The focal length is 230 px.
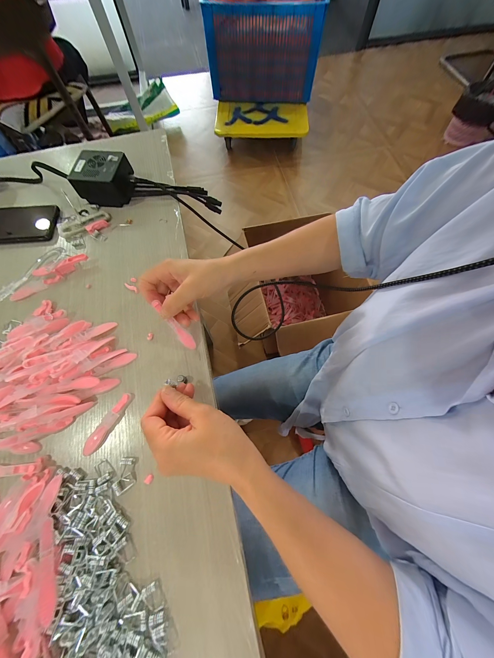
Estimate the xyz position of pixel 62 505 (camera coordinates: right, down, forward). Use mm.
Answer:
(-200, 191, 246)

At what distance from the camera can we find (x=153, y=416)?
0.217m

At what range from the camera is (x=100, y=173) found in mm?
362

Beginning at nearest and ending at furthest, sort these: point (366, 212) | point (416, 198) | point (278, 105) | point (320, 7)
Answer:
point (416, 198) < point (366, 212) < point (320, 7) < point (278, 105)

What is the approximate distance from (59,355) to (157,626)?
0.297 meters

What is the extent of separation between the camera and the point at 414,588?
18.3cm

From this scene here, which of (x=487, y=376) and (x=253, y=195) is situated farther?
(x=253, y=195)

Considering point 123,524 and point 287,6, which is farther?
point 287,6

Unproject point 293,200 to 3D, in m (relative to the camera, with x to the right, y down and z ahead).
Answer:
(0.285, -0.790, 1.388)

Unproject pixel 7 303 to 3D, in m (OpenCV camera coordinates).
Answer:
(-0.357, -0.038, 0.338)

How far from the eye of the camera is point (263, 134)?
139.1 centimetres

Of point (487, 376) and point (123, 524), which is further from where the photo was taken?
point (123, 524)

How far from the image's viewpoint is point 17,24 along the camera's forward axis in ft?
2.730

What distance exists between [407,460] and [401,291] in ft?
0.498

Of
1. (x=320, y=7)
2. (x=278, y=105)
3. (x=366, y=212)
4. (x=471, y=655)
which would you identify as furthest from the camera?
(x=278, y=105)

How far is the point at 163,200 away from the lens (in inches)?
16.02

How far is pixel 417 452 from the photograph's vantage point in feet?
0.626

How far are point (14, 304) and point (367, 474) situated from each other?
1.693 feet

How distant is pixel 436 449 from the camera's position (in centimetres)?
18.1

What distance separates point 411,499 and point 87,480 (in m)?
0.317

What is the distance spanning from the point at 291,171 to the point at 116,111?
1274 mm

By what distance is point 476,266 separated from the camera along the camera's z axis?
6.75 inches

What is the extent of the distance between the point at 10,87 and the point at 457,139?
2.461 metres
